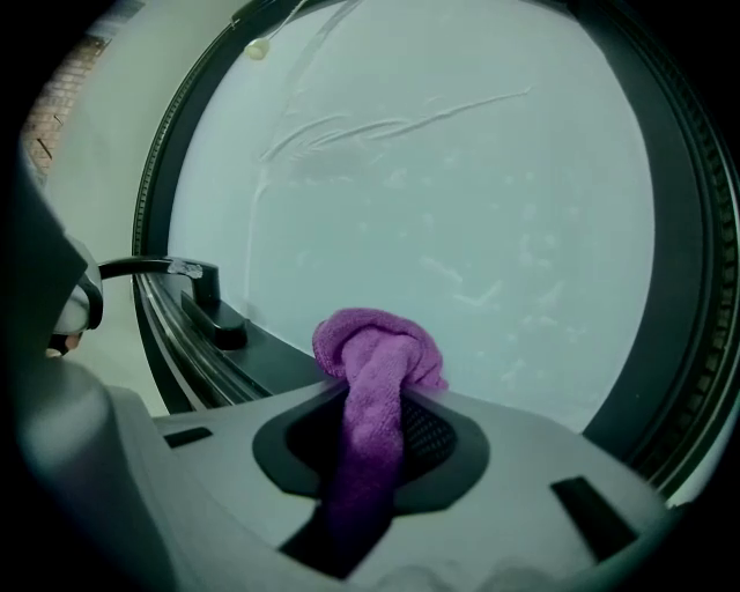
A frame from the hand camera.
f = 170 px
**Let me know the depth of point <483, 163>. Use inches.**
3.3 inches

**Work out how far the purple cloth @ <375, 347> is from the camera's viewpoint. Use inches.**
4.2 inches

**From the camera, how far is point <511, 158>, in inches?**
3.1 inches

**Depth estimate for point <333, 340>, please. Use inches.**
4.3 inches

**Next, the distance between point <483, 163> and the purple cloth @ <375, 347>. Use inches.**
5.4 inches

**Checking: how far is point <325, 139> from point <463, 202>, in inches?**
4.8 inches

**How far is point <511, 158> located from point <346, 153>, in inches?**
4.6 inches

